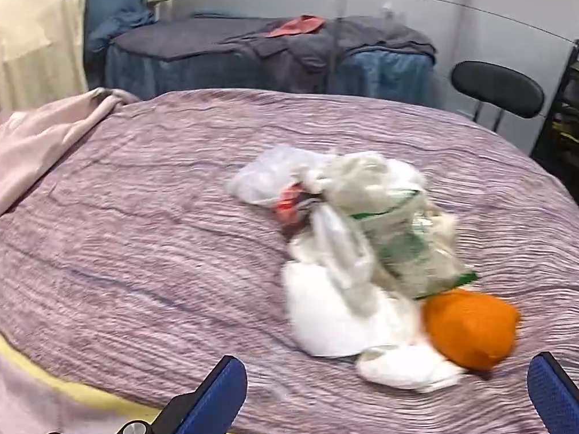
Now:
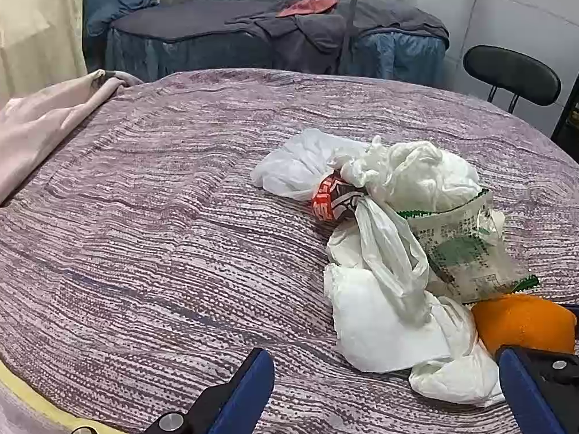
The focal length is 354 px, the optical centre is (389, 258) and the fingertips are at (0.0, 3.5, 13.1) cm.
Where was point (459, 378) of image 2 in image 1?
[401, 365]
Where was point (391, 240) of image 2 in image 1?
[341, 239]
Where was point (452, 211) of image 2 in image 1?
[392, 212]
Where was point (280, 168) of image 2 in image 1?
[253, 179]
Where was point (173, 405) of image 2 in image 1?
[146, 372]
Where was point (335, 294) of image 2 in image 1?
[292, 287]
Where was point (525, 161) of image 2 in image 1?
[485, 168]
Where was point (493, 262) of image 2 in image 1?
[432, 259]
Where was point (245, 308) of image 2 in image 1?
[214, 298]
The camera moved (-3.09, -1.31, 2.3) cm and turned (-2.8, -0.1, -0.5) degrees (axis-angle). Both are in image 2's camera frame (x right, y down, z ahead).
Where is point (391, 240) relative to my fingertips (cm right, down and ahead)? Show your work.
Match in image 1: (341, 239)
Lens distortion: small
Corrected for the turn = (341, 239) rotated by (2.8, 0.1, 0.5) degrees = (342, 221)
Parallax in x = 342 - 391 = -49 px
Pixels from centre = 342 - 389 = -47 px
Depth = (focal length * move right - pixels from centre * move ahead) / parallax = (354 * (-3.09) - (-47) * 2.3) / (-49) = (-1093.86 - (-108.1)) / (-49) = -985.76 / (-49) = 20.1 cm
Right of the camera = (x - centre x) * depth / focal length = (391 - 389) * 20.1 / 354 = 0.1 cm
Down from the camera = (y - centre y) * depth / focal length = (240 - 258) * 20.1 / 354 = -1.0 cm
Offset = (right, down, depth) - fingertips = (0.1, -1.0, 20.1) - (0.0, 3.5, 13.1) = (0.1, -4.5, 7.0) cm
Between the fingers? no
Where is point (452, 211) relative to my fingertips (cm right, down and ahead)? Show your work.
Match in image 1: (392, 212)
Lens distortion: small
Corrected for the turn = (392, 212) rotated by (2.8, 0.1, 0.5) degrees = (393, 194)
Parallax in x = 393 - 452 = -59 px
Pixels from centre = 393 - 389 = 4 px
Depth = (focal length * move right - pixels from centre * move ahead) / parallax = (354 * (-3.09) - 4 * 2.3) / (-59) = (-1093.86 - 9.2) / (-59) = -1103.06 / (-59) = 18.7 cm
Right of the camera = (x - centre x) * depth / focal length = (452 - 389) * 18.7 / 354 = 3.3 cm
Down from the camera = (y - centre y) * depth / focal length = (211 - 258) * 18.7 / 354 = -2.5 cm
Offset = (right, down, depth) - fingertips = (3.3, -2.5, 18.7) - (0.0, 3.5, 13.1) = (3.3, -6.0, 5.6) cm
Between the fingers? no
